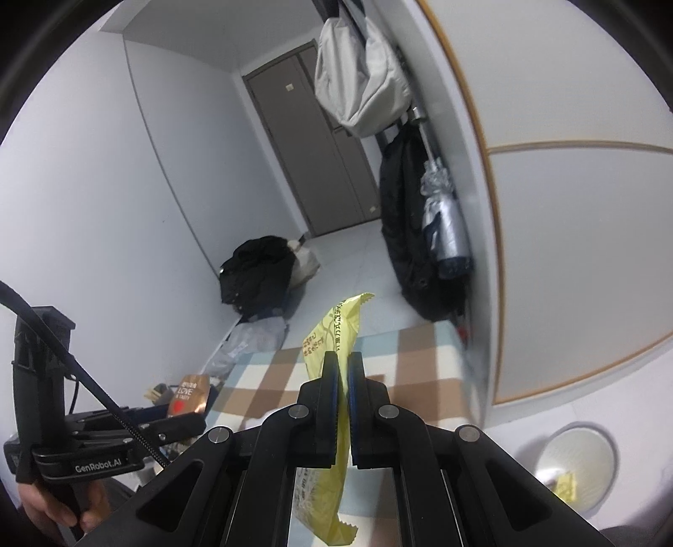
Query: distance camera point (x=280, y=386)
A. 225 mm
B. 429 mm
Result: B
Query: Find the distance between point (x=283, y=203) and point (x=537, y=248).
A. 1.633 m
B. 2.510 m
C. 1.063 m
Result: B
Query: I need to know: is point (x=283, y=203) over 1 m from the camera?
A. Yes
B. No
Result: A
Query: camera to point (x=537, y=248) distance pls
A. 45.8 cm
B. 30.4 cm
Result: B
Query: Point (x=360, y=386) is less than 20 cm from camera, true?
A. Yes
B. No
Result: A
